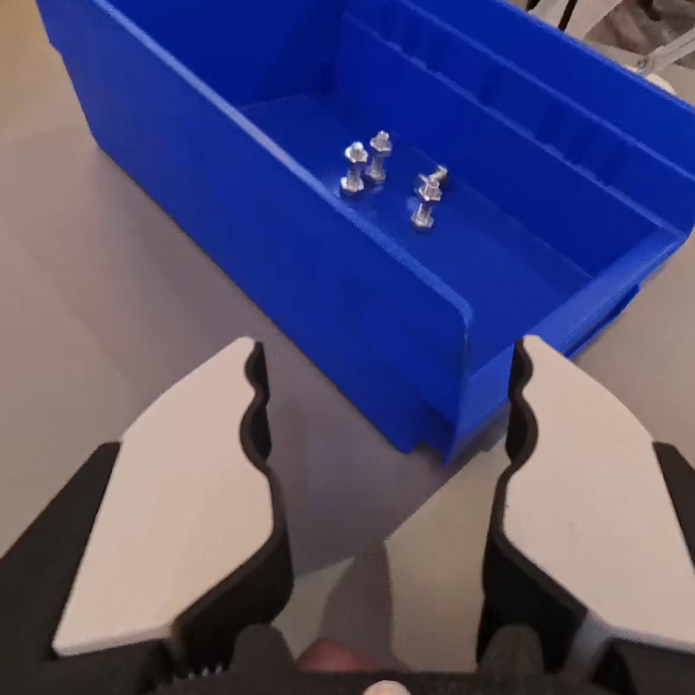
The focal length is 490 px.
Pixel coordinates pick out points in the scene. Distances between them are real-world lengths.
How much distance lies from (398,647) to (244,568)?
4.74 inches

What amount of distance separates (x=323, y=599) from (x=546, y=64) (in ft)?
0.971

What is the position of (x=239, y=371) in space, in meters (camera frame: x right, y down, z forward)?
(-0.023, 0.006, 0.111)

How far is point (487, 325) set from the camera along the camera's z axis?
26.0 centimetres

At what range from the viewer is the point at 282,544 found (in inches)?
2.87

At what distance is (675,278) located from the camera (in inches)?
12.40

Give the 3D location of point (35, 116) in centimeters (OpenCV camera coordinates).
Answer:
(-18.1, -13.5, 32.0)

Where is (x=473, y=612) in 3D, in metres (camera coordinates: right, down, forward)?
(0.047, 0.097, 0.168)

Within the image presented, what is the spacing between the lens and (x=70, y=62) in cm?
26.1

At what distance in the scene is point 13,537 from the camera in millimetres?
169

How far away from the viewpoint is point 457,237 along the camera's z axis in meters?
0.304

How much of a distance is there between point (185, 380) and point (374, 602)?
0.361ft

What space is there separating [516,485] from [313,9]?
37.5cm

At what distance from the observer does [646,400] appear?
242 mm

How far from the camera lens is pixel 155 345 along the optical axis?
22.5cm

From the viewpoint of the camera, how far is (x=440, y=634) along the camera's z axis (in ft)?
0.533
